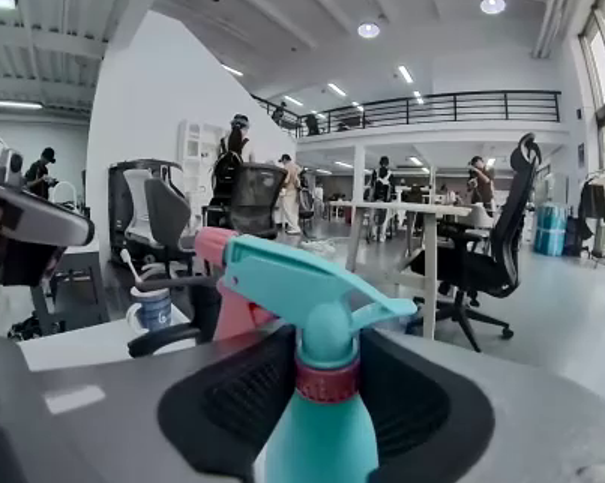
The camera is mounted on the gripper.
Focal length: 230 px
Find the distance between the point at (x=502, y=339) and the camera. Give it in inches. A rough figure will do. 38in.
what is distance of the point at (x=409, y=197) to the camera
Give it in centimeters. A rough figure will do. The depth is 434cm.
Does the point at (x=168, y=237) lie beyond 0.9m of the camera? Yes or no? Yes
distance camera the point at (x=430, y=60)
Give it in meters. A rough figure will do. Around 4.55m.
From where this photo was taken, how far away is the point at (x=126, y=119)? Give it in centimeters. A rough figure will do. Maybe 251cm.
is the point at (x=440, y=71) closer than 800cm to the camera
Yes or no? Yes
